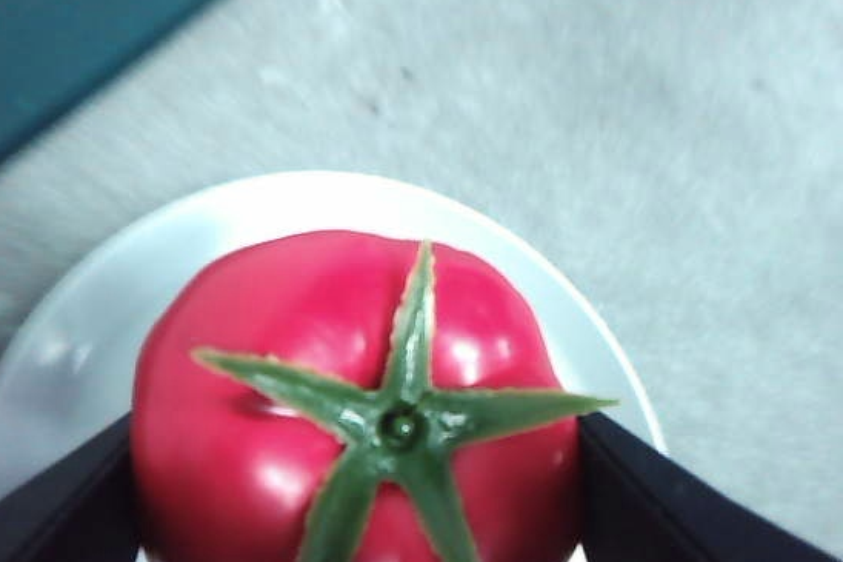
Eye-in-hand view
Operator: Say how far the tool tip is from the pale round plate at [59, 388].
Robot: 0.107m
Operator: From this vantage point, how far off is the tomato at [445, 519]?
Robot: 0.085m
Operator: How far must I translate sideways so my jaws align with the tomato at [445, 519]?
Robot: right: 0.009m
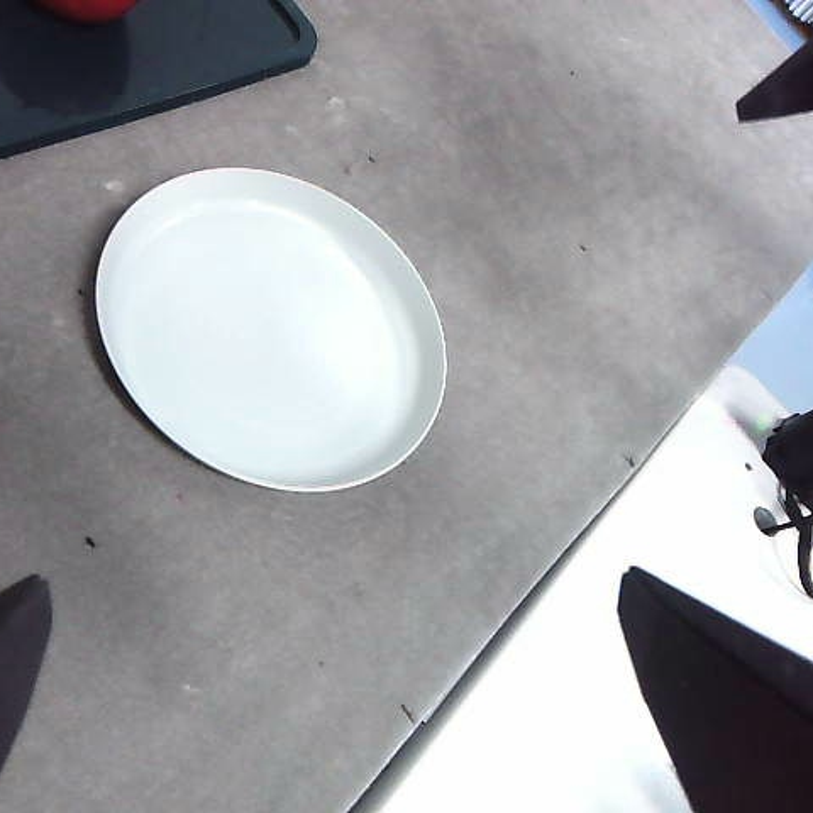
Operator: Say how far the tool tip is from the plate at [270, 329].
Robot: 0.291m
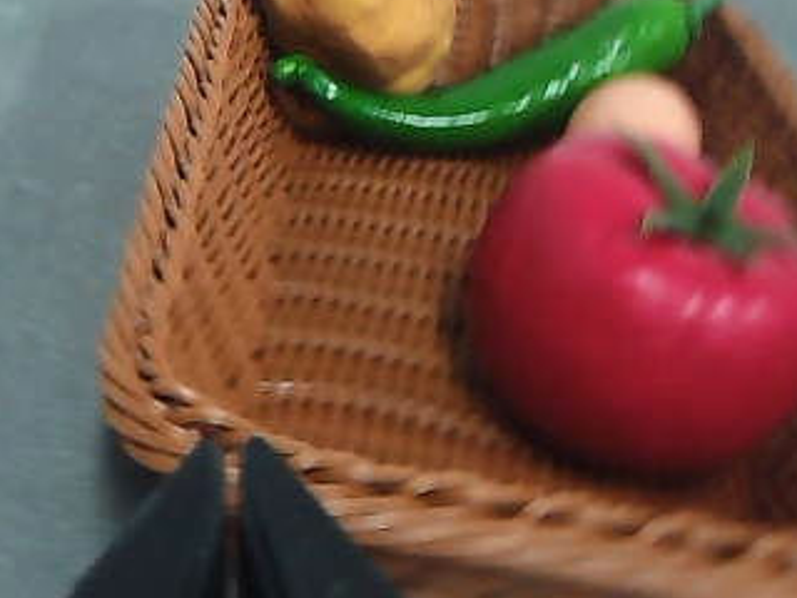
Operator: Say how far the tool tip is from the egg at [638, 105].
Robot: 0.289m
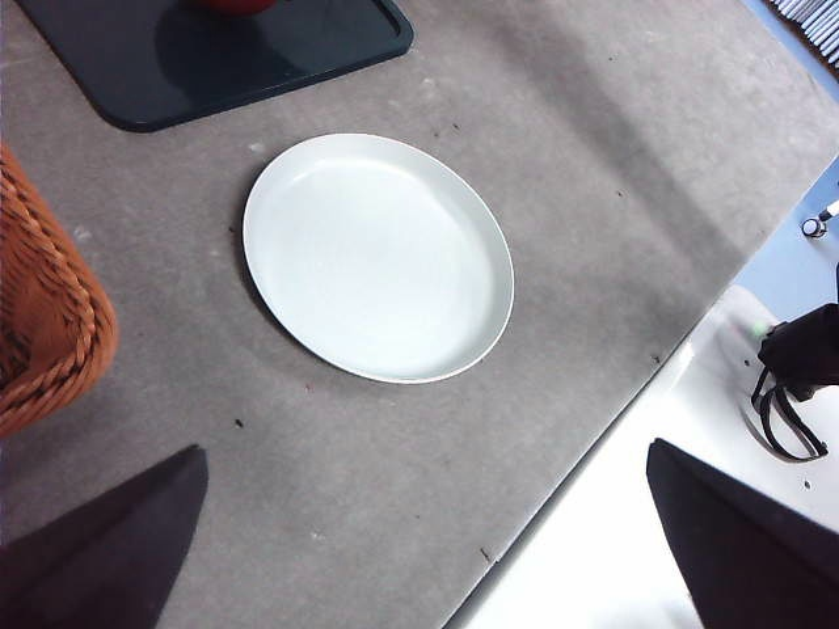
Operator: Say how far the tool tip is from the dark tray at [159, 64].
Robot: 0.378m
